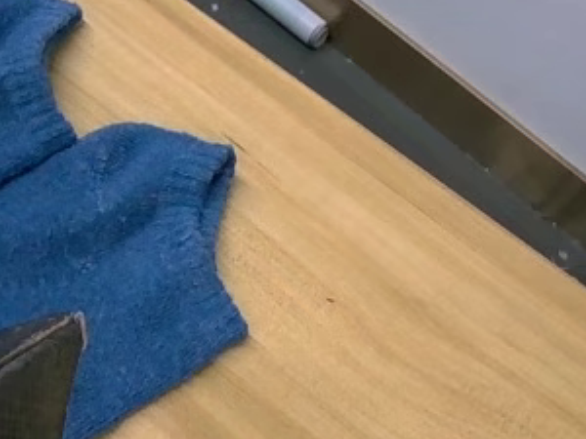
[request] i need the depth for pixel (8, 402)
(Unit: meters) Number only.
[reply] 0.075
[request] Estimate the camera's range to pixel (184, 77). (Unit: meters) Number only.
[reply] 0.275
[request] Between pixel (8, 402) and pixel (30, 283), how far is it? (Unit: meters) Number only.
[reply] 0.144
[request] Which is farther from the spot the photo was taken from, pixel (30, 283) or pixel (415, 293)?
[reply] pixel (415, 293)
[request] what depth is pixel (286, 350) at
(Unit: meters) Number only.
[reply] 0.228
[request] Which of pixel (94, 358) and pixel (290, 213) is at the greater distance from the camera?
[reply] pixel (290, 213)
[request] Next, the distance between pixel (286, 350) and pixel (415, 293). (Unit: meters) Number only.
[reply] 0.050
